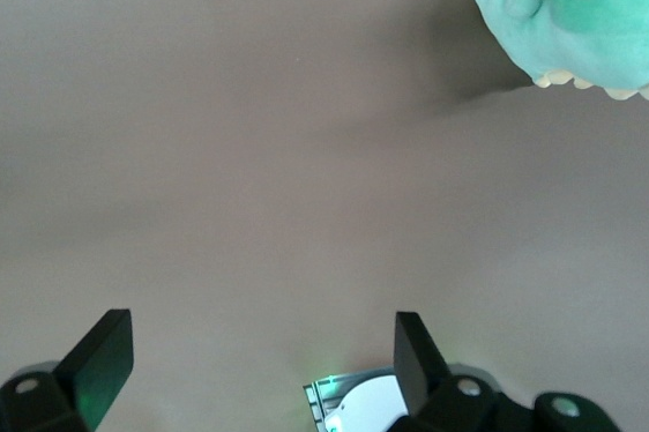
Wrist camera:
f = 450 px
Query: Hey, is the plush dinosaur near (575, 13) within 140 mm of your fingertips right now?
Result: No.
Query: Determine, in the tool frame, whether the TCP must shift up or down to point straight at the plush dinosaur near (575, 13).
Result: Up.
